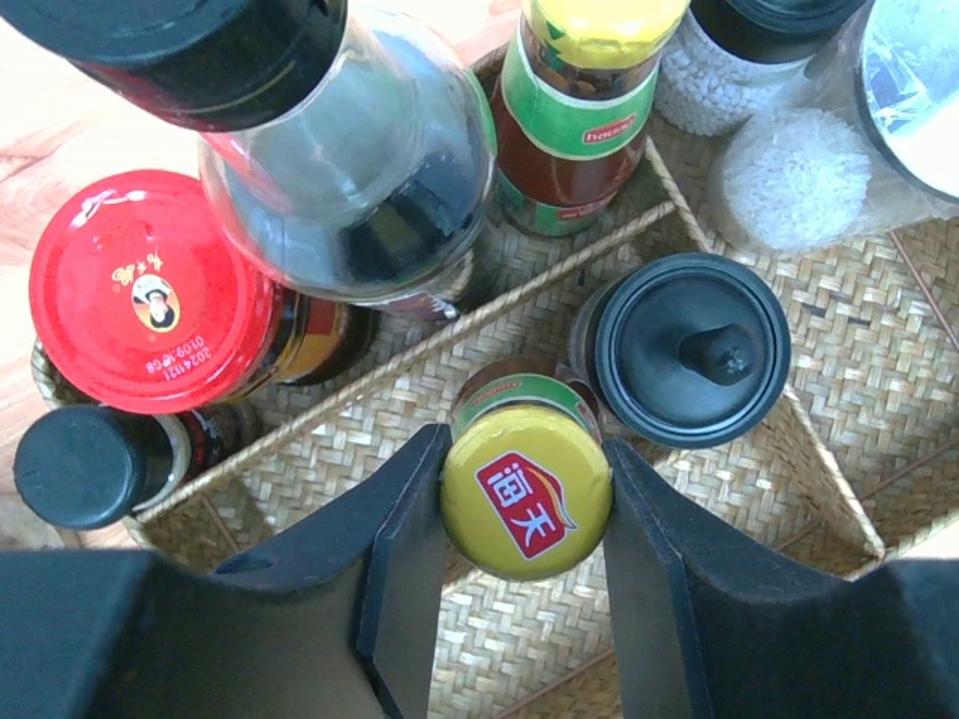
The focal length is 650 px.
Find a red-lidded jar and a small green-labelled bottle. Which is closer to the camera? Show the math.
Red-lidded jar: pixel (153, 310), depth ≈ 17.0 cm
Small green-labelled bottle: pixel (526, 451), depth ≈ 11.9 cm
Depths: 11.9 < 17.0
Closer to the camera: small green-labelled bottle
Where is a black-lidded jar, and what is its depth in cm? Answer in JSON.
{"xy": [693, 349], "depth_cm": 18.1}
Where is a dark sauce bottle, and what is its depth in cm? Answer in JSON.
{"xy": [348, 167], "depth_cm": 10.7}
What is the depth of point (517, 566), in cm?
12.0
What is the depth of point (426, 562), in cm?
11.0
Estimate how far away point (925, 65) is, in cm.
15.3
